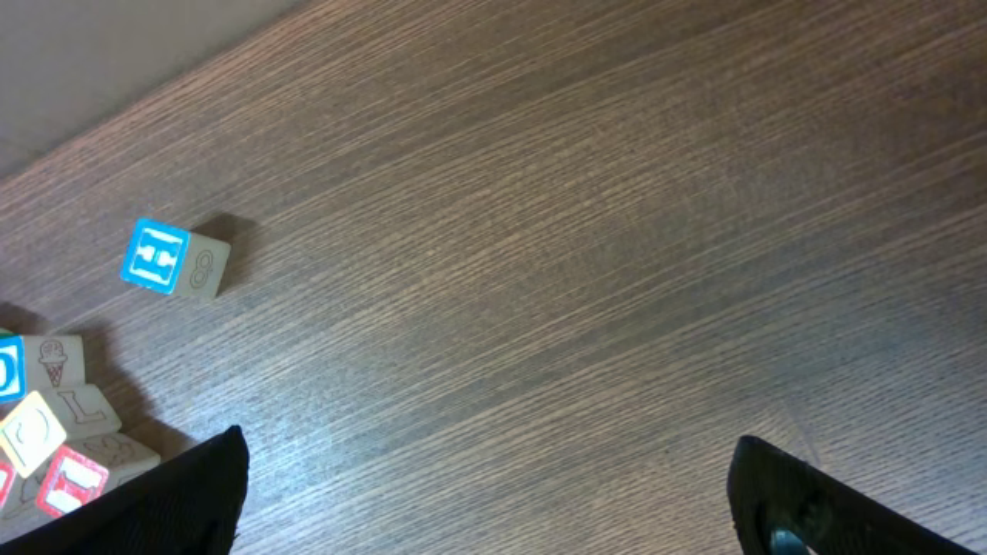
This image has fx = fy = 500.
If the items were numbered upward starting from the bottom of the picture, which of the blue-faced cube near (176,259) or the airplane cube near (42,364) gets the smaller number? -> the airplane cube
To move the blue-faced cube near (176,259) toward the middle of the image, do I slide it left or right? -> right
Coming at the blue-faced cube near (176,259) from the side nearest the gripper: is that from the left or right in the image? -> right
